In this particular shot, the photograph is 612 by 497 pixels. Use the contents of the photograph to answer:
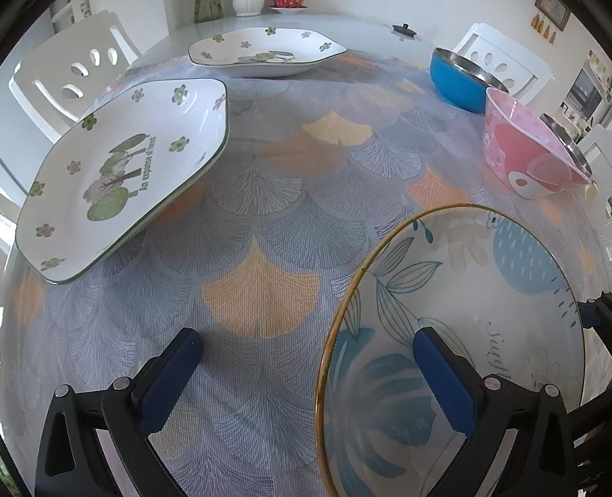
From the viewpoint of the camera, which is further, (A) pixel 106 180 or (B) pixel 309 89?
(B) pixel 309 89

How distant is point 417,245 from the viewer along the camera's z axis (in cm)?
11.4

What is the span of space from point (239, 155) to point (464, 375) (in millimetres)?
190

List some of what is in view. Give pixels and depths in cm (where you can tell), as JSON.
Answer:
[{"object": "pink bowl", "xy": [527, 150]}, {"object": "blue steel-lined bowl", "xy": [458, 85], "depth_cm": 21.5}, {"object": "round plate", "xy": [470, 292], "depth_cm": 12.2}, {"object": "patterned tablecloth", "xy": [267, 190], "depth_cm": 16.3}]

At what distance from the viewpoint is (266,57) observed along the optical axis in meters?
0.279

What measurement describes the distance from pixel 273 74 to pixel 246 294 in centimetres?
24.2

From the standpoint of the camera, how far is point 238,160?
174 mm

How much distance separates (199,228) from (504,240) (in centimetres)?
19.0

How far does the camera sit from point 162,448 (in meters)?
0.085

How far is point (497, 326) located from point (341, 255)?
11.2cm

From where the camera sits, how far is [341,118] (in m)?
0.208

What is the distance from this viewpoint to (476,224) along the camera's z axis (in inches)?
4.66

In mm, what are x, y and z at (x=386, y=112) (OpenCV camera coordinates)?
(83, -142, 223)

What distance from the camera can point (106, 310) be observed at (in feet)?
0.381

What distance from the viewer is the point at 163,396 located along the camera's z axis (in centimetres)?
6.8

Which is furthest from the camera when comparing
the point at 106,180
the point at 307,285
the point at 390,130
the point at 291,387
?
the point at 390,130

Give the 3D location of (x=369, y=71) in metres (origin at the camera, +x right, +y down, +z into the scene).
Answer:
(0.090, -0.254, 0.285)

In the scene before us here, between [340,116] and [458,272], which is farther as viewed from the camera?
[340,116]
